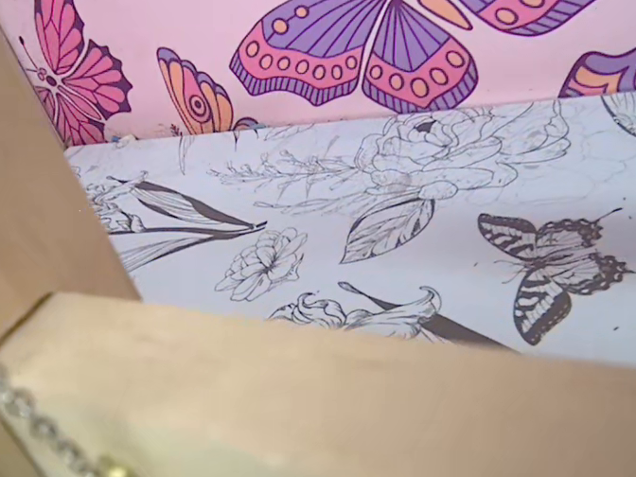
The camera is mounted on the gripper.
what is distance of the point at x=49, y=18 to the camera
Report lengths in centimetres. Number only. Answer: 63.1
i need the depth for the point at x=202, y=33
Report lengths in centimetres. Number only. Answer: 56.8
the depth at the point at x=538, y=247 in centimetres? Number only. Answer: 33.6
